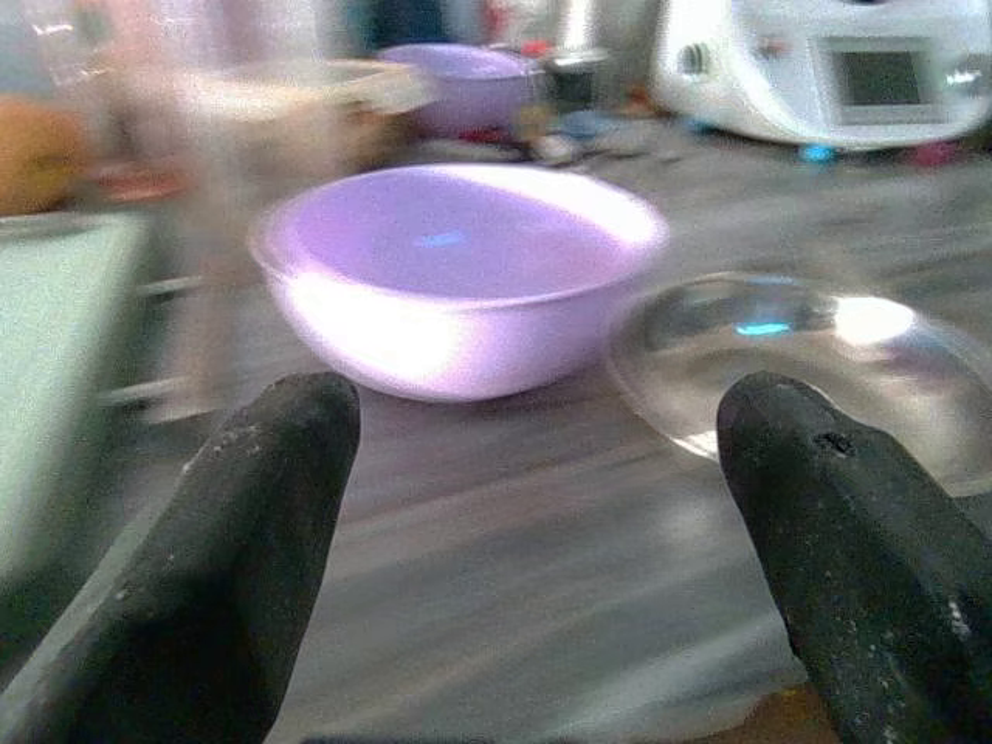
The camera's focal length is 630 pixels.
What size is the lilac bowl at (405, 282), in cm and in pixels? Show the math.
Physical size ~ 12.7 cm
Edge pixels: (268, 282), (636, 282)
Size in pixels = 636 - 268 = 368 px
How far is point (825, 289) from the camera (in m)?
0.277
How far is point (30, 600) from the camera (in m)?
0.160
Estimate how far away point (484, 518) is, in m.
0.205
